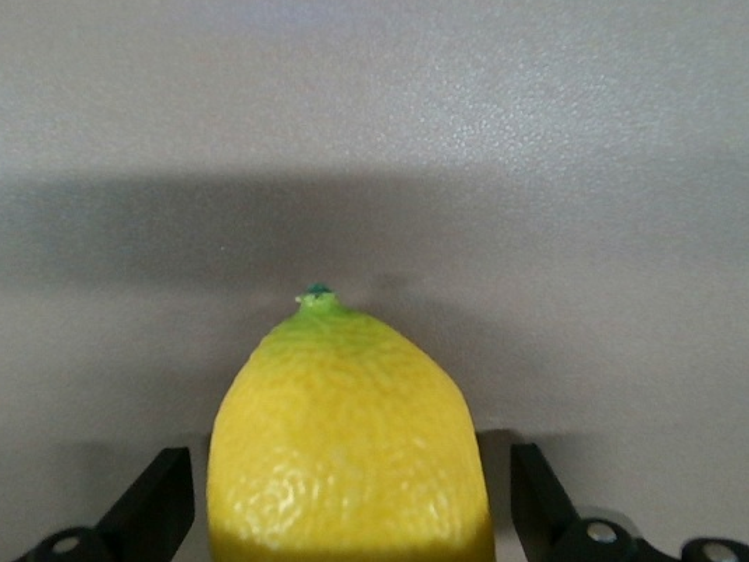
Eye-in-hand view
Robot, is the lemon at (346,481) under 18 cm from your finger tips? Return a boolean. True
